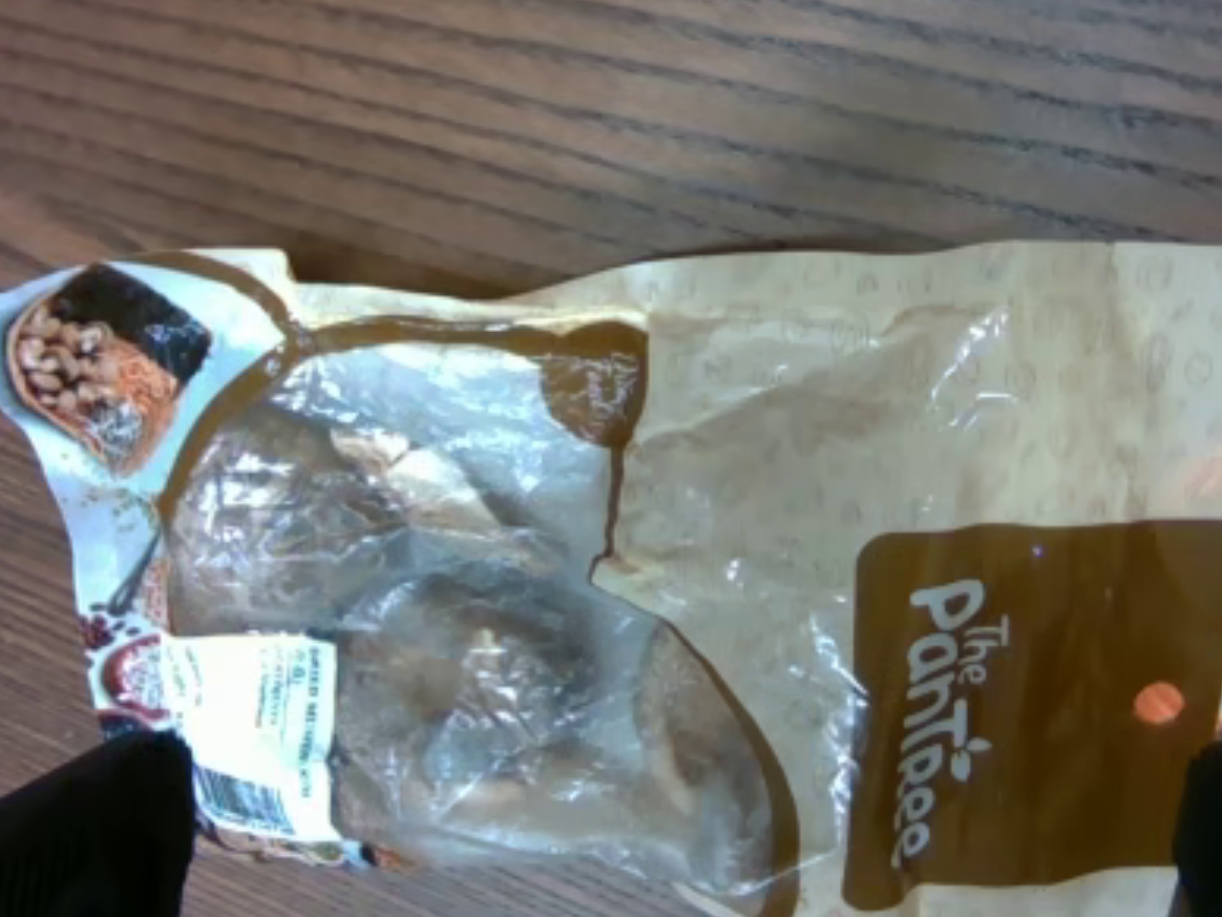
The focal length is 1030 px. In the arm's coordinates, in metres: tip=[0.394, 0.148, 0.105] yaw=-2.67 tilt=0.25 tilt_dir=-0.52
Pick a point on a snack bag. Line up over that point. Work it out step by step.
Snack bag: at (685, 571)
Where the gripper would land: (758, 537)
Gap right in the image: about -0.013 m
Gap up in the image: about -0.009 m
Image right, in the arm's axes = (cos(yaw), sin(yaw)) = (cos(-2.67), sin(-2.67)) = (-0.891, -0.454)
Image up, in the arm's axes = (-sin(yaw), cos(yaw)) = (0.454, -0.891)
Move = gap right * image right + gap up * image up = -0.013 * (-0.891, -0.454) + (-0.009) * (0.454, -0.891) = (0.007, 0.014) m
Goal = tip + move = (0.394, 0.148) + (0.007, 0.014) = (0.401, 0.162) m
Length of the move = sqrt(0.007^2 + 0.014^2) = 0.016 m
Lined up to begin with (within 0.02 m)? 0.016 < 0.02, so yes
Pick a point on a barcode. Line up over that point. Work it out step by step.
Barcode: at (237, 801)
Where the gripper would land: (758, 537)
Gap right in the image: about -0.107 m
Gap up in the image: about -0.068 m
Image right, in the arm's axes = (cos(yaw), sin(yaw)) = (cos(-2.67), sin(-2.67)) = (-0.891, -0.454)
Image up, in the arm's axes = (-sin(yaw), cos(yaw)) = (0.454, -0.891)
Move = gap right * image right + gap up * image up = -0.107 * (-0.891, -0.454) + (-0.068) * (0.454, -0.891) = (0.064, 0.109) m
Goal = tip + move = (0.394, 0.148) + (0.064, 0.109) = (0.458, 0.257) m
Length of the move = sqrt(0.064^2 + 0.109^2) = 0.126 m
Lined up to begin with (within 0.02 m)? 0.126 >= 0.02, so no
